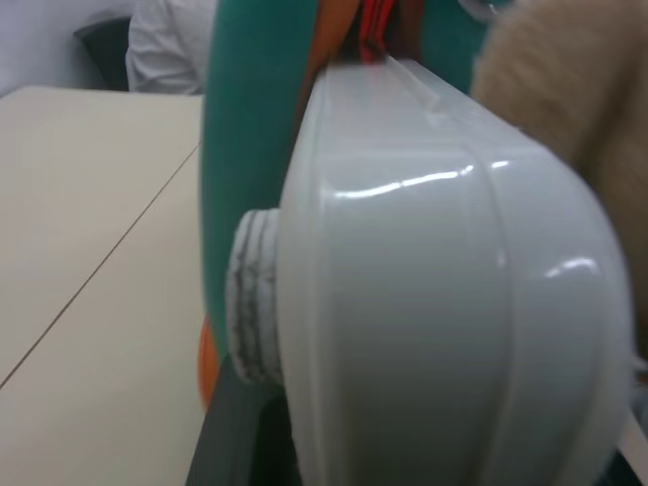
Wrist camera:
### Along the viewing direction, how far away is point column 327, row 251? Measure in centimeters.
About 4.6 cm from the camera.

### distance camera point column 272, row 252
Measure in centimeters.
Roughly 5.1 cm from the viewpoint.

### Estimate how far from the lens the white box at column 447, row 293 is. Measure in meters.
That's 0.045 m.

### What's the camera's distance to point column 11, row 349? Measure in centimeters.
30.6 cm or so.

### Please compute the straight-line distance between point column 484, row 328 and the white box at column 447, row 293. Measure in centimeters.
Roughly 0.6 cm in a straight line.

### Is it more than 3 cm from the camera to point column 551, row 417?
Yes.

